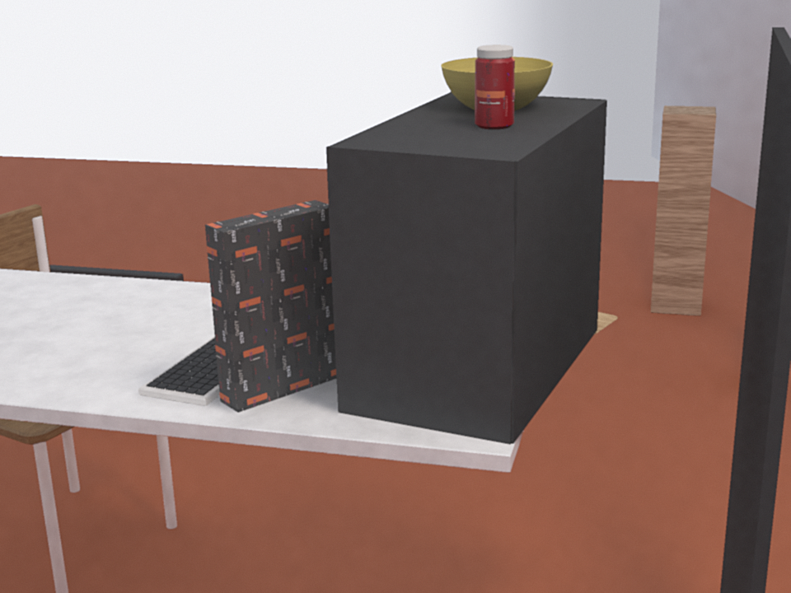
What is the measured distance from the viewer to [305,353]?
1.82 meters

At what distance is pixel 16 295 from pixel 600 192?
1234 mm

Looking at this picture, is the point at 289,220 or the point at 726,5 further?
the point at 726,5

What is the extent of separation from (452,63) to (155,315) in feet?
2.56

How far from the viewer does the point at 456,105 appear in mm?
1889

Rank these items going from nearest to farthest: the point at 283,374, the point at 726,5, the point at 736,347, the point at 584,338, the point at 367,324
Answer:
1. the point at 367,324
2. the point at 283,374
3. the point at 584,338
4. the point at 736,347
5. the point at 726,5

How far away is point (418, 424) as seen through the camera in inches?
66.84

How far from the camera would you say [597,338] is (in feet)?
13.62

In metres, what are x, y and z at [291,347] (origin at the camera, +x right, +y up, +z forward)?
(-0.171, -0.084, 1.798)

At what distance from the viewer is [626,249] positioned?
5.16m

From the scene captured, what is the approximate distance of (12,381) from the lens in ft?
6.23

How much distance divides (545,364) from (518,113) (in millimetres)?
417

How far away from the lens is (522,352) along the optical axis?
1627 mm

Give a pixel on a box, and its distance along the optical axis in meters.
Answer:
(272, 303), 1.750 meters

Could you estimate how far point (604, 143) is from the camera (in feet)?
6.32

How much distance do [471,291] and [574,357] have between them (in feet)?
1.34

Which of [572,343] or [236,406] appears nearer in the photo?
[236,406]

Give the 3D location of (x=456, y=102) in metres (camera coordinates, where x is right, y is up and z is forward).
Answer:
(0.106, 0.339, 1.919)
